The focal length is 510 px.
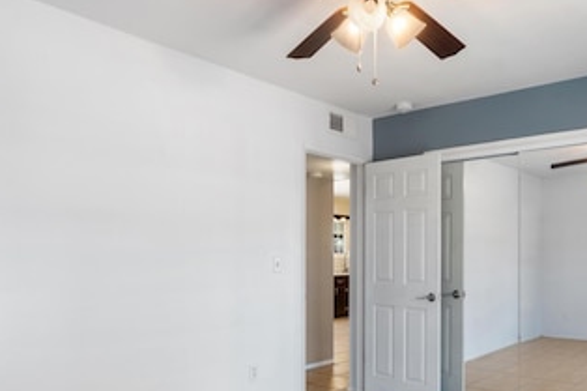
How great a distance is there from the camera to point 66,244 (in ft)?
9.72

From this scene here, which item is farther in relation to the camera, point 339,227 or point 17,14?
point 339,227

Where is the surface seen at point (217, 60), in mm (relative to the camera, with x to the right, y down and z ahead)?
(-473, -876, 3689)

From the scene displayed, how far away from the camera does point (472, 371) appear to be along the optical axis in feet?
14.0

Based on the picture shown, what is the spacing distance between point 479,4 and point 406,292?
244 cm

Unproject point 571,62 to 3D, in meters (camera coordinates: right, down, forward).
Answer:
(1.88, -0.89, 3.34)

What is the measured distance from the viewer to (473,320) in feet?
14.3

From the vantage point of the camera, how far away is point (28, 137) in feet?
9.58

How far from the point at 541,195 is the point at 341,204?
6.76 m

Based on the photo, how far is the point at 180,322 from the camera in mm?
3350

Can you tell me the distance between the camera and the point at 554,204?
174 inches

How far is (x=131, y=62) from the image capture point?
3.35m

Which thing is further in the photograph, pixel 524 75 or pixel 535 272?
pixel 535 272

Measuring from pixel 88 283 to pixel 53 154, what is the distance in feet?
2.36

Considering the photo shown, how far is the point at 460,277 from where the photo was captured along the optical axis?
4.24m

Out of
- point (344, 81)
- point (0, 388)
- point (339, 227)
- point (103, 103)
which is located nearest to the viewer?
point (0, 388)

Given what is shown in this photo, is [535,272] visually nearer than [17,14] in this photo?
No

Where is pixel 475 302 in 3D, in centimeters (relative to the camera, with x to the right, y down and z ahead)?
(170, 99, 440)

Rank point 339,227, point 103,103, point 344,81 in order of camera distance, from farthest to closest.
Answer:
point 339,227, point 344,81, point 103,103

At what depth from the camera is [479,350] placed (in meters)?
4.38

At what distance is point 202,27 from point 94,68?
0.66 meters

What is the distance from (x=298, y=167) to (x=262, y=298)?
3.63 feet

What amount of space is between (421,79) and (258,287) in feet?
6.44
